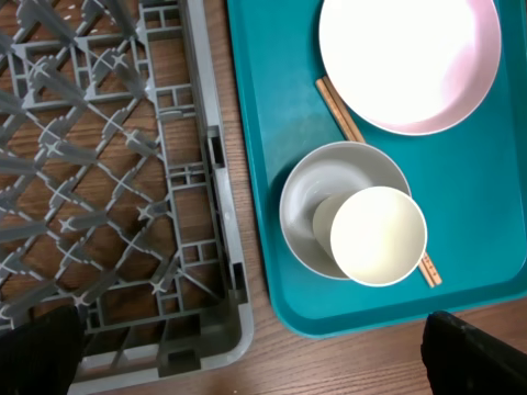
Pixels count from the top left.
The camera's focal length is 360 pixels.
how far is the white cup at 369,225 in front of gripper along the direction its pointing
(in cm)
about 16.2 cm
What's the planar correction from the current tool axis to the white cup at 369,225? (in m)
right 0.087 m; down 0.064 m
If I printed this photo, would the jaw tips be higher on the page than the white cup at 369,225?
no
